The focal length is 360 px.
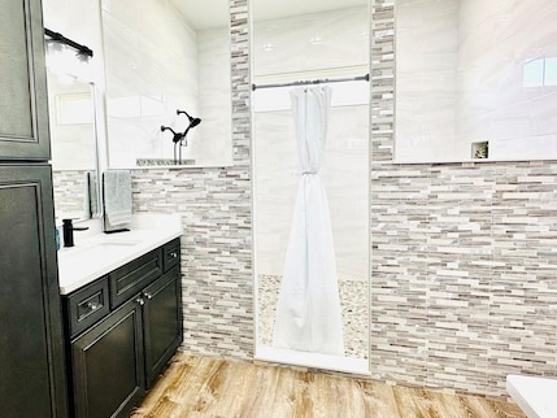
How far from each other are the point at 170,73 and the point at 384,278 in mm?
2491

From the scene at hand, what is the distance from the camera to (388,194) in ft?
7.11

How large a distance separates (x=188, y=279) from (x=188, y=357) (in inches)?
20.6

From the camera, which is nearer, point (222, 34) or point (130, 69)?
point (130, 69)

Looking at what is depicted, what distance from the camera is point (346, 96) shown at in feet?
12.0

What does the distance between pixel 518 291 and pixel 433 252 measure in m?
0.43

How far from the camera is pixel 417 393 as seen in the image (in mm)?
2221

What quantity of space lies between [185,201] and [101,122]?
0.77 metres

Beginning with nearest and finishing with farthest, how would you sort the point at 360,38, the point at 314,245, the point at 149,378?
the point at 149,378 < the point at 314,245 < the point at 360,38

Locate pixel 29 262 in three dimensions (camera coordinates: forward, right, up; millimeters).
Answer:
(1088, -814, -176)

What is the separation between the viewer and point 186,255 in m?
2.38

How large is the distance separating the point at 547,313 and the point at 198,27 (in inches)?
143

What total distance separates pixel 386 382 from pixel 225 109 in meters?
2.78

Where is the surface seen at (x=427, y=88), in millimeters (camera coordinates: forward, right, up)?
(3501, 1331, 1110)

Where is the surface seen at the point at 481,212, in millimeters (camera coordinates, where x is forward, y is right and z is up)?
(2087, 1037, -8)

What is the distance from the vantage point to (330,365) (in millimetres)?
2343

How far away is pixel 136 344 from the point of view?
181 cm

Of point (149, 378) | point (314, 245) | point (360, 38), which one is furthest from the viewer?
point (360, 38)

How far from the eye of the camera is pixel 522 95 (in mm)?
2601

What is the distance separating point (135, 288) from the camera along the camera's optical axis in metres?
1.78

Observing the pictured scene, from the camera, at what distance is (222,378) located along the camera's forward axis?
2.24 m

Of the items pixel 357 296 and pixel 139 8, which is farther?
pixel 357 296
